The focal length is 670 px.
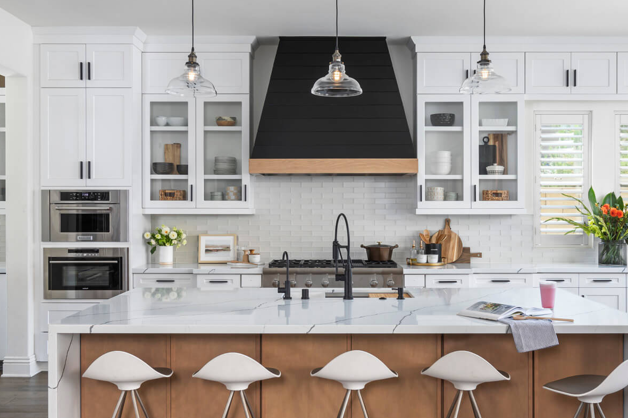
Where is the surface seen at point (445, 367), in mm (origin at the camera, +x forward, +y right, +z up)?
(2866, 574, -695)

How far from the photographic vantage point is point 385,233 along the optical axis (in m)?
6.38

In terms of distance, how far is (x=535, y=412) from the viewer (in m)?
3.13

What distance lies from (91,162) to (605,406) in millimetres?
4485

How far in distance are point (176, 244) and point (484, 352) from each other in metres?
3.69

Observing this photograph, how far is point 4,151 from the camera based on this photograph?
6.44 meters

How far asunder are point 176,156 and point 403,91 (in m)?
2.21

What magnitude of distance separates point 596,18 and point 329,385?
3.93 meters

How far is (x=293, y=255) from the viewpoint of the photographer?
637cm

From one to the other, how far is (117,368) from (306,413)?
2.98ft

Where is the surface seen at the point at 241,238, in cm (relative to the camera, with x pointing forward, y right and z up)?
(642, -69, -29)

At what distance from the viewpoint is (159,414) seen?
10.6 ft

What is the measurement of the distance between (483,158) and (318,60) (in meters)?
1.70

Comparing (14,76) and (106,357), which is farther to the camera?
(14,76)

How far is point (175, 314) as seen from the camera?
3.19 m

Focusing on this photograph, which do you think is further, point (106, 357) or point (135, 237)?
point (135, 237)

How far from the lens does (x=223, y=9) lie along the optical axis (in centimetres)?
533

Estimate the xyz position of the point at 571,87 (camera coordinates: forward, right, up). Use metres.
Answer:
(6.00, 2.30, 1.07)

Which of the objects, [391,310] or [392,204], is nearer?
[391,310]

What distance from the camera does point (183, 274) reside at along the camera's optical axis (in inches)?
228

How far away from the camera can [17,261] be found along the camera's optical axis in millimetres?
5725
